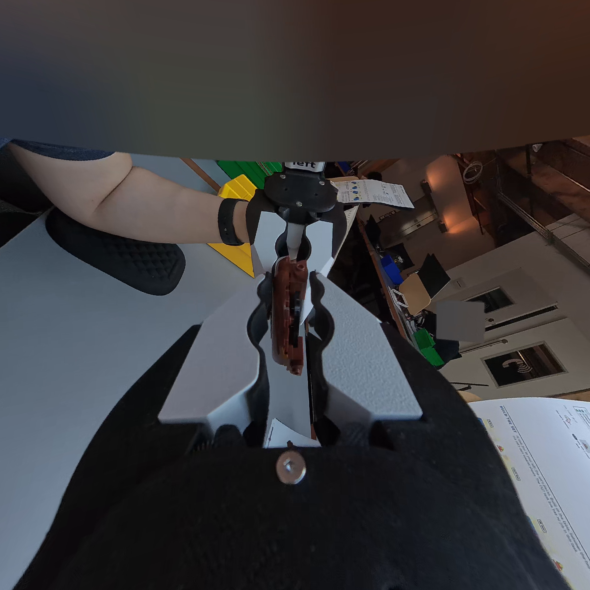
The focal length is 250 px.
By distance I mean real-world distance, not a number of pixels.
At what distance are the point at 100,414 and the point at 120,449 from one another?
31.1 centimetres

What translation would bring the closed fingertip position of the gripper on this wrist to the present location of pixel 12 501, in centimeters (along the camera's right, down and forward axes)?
(-24.2, 19.1, 6.0)

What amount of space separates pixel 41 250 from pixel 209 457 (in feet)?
1.336

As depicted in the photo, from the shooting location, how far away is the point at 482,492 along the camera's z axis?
50 mm

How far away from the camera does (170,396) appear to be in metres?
0.068

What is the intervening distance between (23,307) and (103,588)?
36.3 centimetres

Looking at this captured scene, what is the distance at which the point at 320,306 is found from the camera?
0.105 meters

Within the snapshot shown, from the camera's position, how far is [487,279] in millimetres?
4594

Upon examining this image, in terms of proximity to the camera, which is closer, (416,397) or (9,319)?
(416,397)

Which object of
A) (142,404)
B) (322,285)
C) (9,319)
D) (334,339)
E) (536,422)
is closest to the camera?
(142,404)

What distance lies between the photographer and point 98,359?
30.8 cm

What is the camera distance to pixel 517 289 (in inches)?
164.69

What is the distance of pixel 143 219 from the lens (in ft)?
1.122

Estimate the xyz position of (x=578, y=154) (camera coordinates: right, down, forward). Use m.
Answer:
(4.014, -1.993, 3.509)

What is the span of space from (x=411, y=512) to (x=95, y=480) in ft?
0.206

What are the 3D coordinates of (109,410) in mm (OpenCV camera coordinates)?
(-220, 137, 293)

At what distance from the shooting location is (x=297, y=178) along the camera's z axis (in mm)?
252

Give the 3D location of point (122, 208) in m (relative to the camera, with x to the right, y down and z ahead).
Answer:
(-0.231, -0.117, 0.333)

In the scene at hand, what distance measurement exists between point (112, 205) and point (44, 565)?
38.8cm

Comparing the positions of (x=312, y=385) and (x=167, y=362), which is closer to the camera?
(x=167, y=362)

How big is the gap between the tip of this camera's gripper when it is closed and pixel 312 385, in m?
0.547

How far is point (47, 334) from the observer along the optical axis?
281 mm

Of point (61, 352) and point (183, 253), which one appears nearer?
point (61, 352)

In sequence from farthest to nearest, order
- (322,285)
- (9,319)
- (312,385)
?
(312,385)
(9,319)
(322,285)

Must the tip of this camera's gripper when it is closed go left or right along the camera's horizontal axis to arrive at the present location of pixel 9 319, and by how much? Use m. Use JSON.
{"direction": "left", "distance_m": 0.300}

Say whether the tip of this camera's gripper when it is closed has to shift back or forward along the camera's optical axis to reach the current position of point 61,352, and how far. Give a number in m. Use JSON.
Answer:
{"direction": "forward", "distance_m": 0.130}

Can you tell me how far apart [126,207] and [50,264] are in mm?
116
